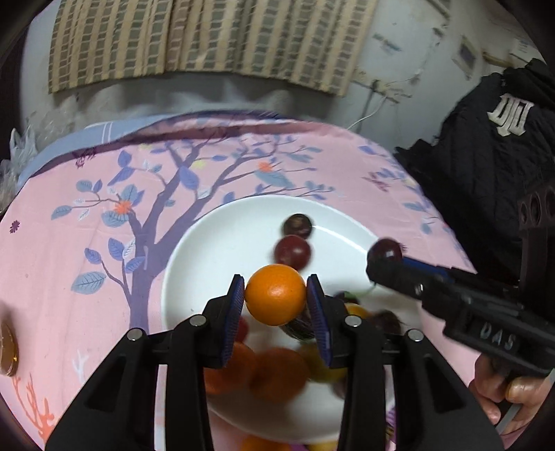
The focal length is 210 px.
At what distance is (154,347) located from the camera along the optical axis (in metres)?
0.06

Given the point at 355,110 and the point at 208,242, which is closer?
the point at 208,242

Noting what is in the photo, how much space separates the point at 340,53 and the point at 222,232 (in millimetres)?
884

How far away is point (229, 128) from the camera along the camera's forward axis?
41.2 cm

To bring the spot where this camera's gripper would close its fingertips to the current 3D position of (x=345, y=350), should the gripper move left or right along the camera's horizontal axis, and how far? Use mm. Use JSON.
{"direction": "right", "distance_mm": 26}

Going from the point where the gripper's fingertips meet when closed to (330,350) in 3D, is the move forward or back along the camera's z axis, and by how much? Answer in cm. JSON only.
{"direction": "back", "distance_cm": 6.2}

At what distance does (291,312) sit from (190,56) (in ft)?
2.96

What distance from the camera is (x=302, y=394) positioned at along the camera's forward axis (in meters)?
0.13

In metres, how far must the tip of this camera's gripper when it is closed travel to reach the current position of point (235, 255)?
0.09

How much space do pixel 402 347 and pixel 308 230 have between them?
0.18 m

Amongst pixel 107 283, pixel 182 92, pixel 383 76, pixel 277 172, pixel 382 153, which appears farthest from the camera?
pixel 383 76

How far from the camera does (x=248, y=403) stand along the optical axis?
11.7 cm

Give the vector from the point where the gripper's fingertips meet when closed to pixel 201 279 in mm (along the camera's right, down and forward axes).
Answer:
(-67, 12, 51)

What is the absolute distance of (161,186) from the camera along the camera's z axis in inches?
10.45

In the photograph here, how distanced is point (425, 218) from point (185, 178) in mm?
452

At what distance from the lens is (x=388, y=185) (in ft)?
1.45

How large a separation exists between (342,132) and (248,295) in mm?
540

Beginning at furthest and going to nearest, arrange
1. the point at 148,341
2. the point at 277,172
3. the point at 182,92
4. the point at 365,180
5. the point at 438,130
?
the point at 438,130
the point at 182,92
the point at 365,180
the point at 277,172
the point at 148,341

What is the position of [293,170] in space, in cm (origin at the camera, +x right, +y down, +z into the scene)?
(3.4, -10.2, 36.3)

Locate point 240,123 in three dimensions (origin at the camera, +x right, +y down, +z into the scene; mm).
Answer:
(-70, -214, 395)

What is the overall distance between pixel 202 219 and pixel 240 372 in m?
0.14

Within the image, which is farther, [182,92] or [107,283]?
[182,92]

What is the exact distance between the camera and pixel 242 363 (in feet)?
0.35

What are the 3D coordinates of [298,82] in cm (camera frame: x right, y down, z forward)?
(9.1, -55.3, 67.2)

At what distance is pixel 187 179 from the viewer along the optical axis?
28.8 cm

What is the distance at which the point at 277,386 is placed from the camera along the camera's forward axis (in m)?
0.11

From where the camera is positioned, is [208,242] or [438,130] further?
[438,130]
